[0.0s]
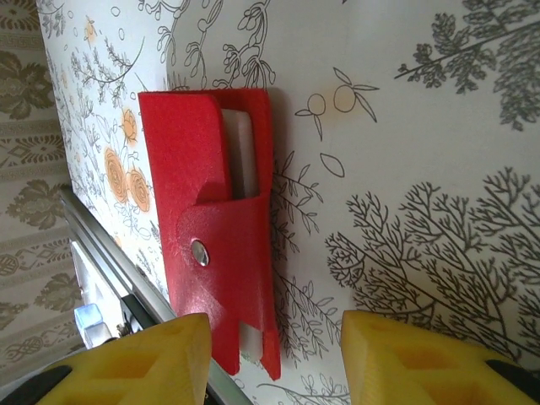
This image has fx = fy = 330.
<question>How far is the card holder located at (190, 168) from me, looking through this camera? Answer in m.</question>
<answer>0.117 meters</answer>
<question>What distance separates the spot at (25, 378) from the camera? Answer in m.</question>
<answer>0.469 meters</answer>
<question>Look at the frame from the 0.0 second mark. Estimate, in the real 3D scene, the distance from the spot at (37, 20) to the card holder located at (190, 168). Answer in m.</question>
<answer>0.357 meters</answer>
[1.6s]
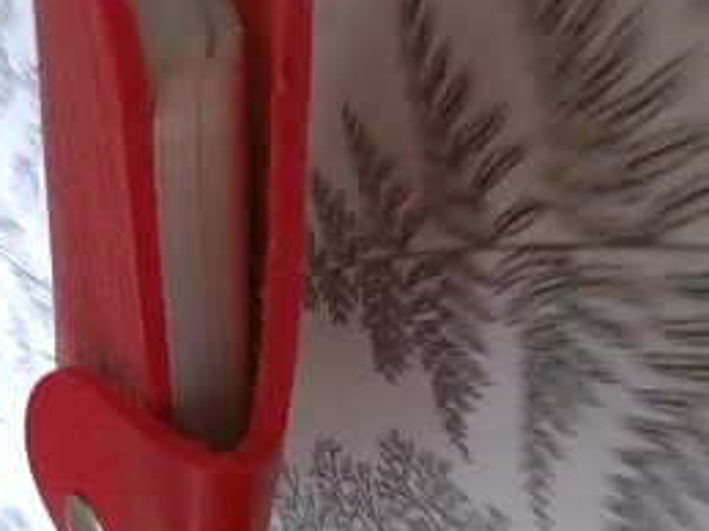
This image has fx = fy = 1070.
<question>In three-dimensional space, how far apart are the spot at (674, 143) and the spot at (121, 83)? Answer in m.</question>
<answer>0.057 meters</answer>
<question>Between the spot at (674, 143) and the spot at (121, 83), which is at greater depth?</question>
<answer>the spot at (674, 143)</answer>
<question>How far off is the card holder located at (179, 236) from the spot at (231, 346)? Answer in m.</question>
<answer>0.010 meters</answer>
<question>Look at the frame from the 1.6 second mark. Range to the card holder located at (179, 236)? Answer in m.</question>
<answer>0.081 meters</answer>
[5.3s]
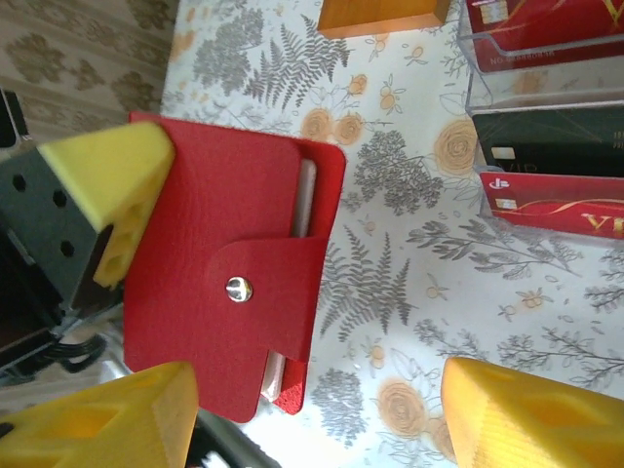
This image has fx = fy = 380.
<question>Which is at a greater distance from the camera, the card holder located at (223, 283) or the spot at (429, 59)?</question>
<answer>the spot at (429, 59)</answer>
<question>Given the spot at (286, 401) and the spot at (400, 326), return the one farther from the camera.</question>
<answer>the spot at (400, 326)</answer>
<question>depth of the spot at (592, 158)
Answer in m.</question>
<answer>0.176 meters</answer>
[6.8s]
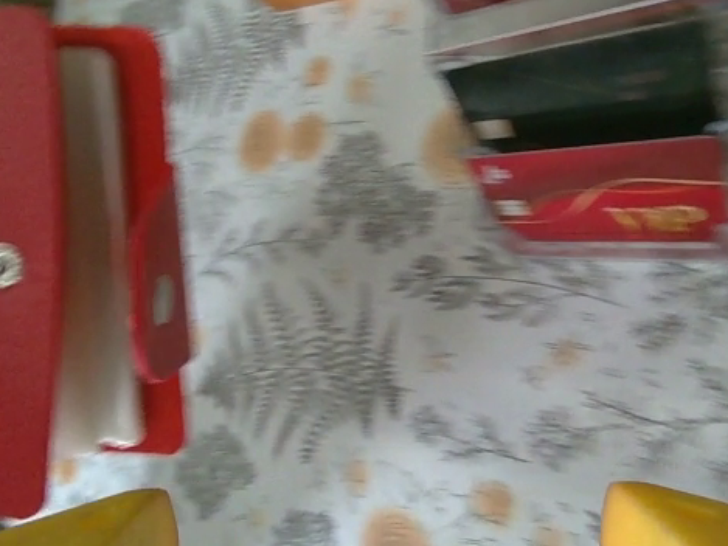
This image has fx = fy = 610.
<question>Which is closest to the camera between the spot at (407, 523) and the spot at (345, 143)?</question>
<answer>the spot at (407, 523)</answer>
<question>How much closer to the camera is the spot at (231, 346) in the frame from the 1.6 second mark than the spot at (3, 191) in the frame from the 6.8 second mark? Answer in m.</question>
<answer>0.045 meters</answer>
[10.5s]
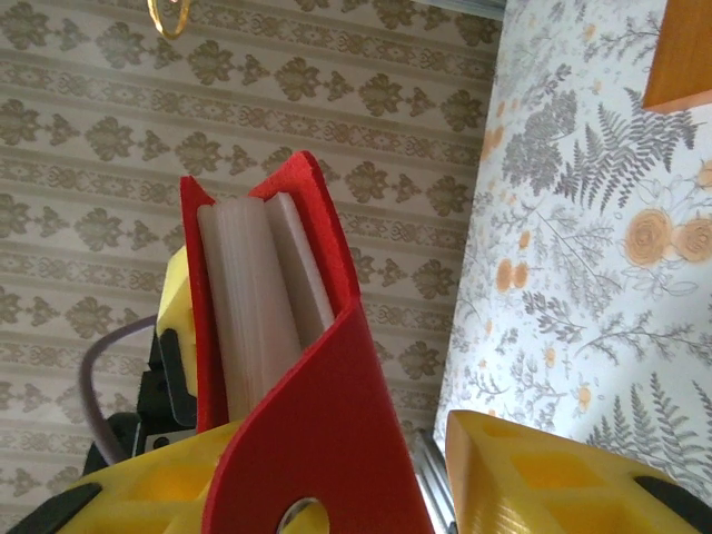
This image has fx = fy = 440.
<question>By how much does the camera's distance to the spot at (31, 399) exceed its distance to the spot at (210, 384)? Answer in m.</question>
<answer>0.606 meters</answer>
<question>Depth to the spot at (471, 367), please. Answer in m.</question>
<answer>0.568 meters</answer>
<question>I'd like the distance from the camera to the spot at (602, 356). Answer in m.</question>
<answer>0.326 meters</answer>
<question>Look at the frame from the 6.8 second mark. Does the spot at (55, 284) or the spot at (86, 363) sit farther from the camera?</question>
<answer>the spot at (86, 363)</answer>
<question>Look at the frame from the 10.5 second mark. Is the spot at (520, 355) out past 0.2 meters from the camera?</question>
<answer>yes</answer>
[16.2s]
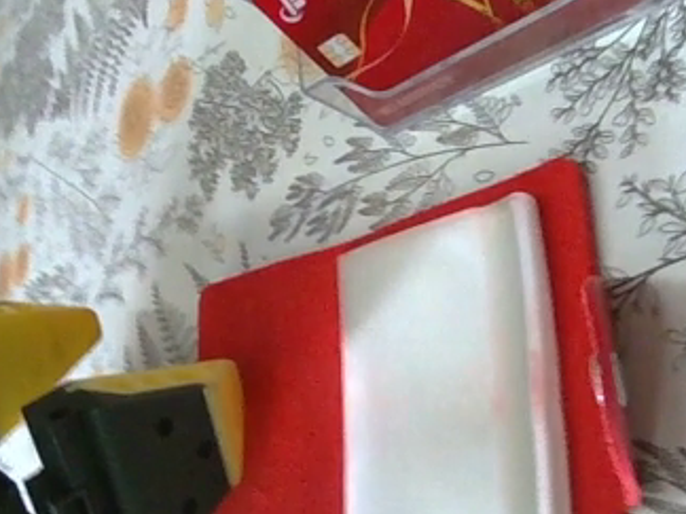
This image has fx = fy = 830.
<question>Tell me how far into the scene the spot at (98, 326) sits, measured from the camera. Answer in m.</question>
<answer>0.342 meters</answer>
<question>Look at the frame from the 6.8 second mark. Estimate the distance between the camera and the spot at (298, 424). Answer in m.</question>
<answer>0.326 meters</answer>
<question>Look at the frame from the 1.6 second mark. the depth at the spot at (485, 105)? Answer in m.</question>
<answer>0.124 meters</answer>
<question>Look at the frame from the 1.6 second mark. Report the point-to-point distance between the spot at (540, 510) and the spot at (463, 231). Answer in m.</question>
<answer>0.035 meters</answer>
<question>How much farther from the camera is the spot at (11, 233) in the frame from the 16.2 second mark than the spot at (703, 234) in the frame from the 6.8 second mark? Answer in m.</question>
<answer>0.346 meters</answer>
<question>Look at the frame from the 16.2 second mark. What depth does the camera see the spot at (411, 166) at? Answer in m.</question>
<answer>0.240 meters</answer>
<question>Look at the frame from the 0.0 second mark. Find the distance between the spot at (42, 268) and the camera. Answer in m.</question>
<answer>0.436 meters</answer>
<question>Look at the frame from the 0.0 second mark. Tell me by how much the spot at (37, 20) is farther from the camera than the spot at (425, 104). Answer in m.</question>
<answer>0.271 meters</answer>
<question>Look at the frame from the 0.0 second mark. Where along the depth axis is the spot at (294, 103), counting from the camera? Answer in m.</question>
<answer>0.095 meters</answer>
